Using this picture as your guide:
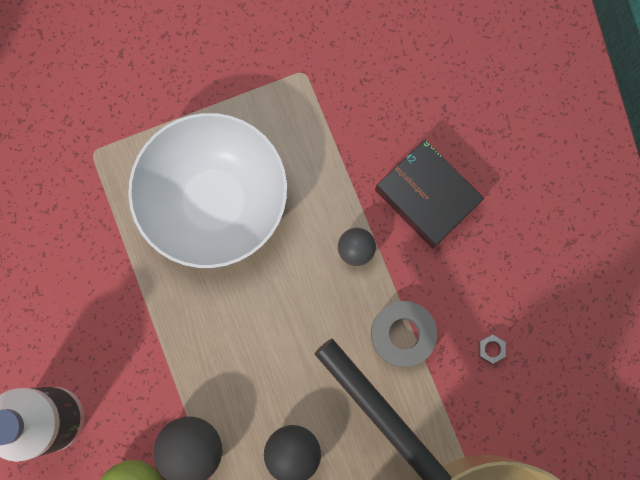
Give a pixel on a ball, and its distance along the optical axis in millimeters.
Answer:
[187,449], 793 millimeters

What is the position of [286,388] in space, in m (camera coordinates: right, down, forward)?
(-0.035, 0.153, 0.868)

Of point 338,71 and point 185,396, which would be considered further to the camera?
point 338,71

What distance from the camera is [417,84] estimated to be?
3.018 feet

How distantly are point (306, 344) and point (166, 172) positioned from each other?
23.3 cm

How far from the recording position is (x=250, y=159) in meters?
0.889

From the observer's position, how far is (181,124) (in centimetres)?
86.3

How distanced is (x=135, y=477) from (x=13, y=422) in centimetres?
13.5

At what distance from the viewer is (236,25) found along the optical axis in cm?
93.0

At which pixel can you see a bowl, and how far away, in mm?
(207,190), 896 mm

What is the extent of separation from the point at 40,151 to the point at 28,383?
0.247 metres

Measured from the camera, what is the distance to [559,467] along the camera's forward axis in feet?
2.808

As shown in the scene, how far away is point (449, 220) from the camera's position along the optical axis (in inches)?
34.16

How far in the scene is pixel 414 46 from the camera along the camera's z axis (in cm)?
92.7

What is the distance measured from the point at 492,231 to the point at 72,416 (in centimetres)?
46.8

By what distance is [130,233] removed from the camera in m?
0.893

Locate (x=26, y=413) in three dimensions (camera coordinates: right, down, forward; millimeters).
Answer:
(-260, 154, 746)

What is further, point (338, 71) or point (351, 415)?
point (338, 71)
